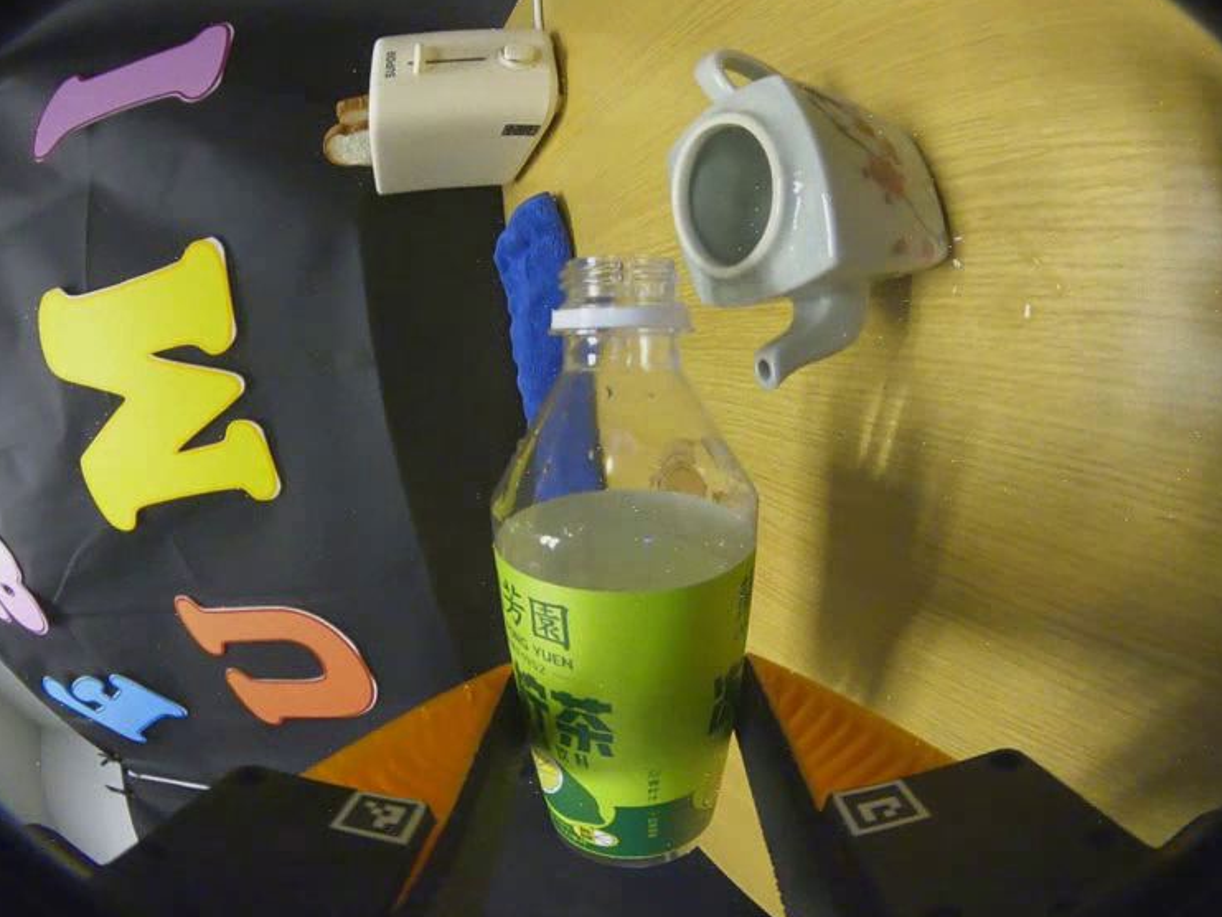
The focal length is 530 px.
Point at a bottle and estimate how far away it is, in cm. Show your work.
Location: (625, 502)
Edge pixels: (497, 561), (752, 561)
Size in pixels = 752 - 497 = 255 px
Actual size ≈ 5.0 cm
Depth = focal length · actual size / size in pixels = 530 · 5.0 / 255 = 10.4 cm
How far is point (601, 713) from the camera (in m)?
0.097
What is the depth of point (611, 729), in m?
0.097
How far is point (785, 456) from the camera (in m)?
0.225
